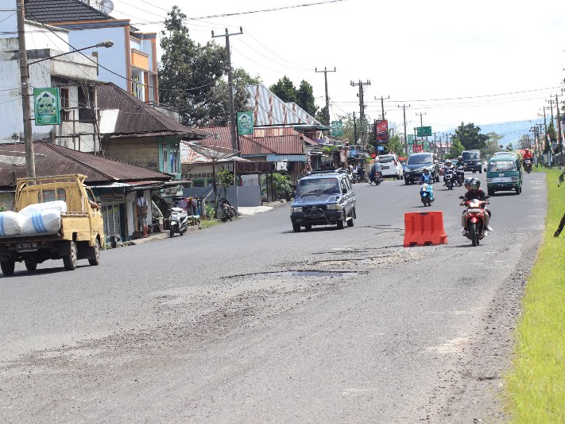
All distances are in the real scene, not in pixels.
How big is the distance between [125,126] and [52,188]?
2696 centimetres

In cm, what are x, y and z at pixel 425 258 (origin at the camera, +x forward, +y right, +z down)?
(1983, 318, 102)

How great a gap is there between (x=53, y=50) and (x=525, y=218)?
22556 millimetres

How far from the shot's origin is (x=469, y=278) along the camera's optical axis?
614 inches

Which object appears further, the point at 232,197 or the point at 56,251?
the point at 232,197

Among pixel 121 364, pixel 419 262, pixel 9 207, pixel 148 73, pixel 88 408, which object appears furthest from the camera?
pixel 148 73

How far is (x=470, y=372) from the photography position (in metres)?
7.99

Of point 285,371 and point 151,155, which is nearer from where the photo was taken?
point 285,371

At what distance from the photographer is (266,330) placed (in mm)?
10837

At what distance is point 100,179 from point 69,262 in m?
15.1

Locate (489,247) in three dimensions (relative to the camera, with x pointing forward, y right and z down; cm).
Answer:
(2223, 517, 87)

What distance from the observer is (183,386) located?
7871 millimetres

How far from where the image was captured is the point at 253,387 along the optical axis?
771cm

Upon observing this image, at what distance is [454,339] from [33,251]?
1403 centimetres

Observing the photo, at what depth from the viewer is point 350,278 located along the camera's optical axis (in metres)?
16.5

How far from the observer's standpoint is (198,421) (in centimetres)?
662

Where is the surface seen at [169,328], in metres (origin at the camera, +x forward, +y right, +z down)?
(11.49, -1.45, 1.49)

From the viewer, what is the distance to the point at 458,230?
29.7m

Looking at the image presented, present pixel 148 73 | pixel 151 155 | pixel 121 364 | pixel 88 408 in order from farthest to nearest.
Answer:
pixel 148 73 → pixel 151 155 → pixel 121 364 → pixel 88 408

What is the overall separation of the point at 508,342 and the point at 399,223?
26.0m

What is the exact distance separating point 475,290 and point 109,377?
714 cm

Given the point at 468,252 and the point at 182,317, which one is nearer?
the point at 182,317

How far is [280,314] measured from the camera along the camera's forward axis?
12.1 m
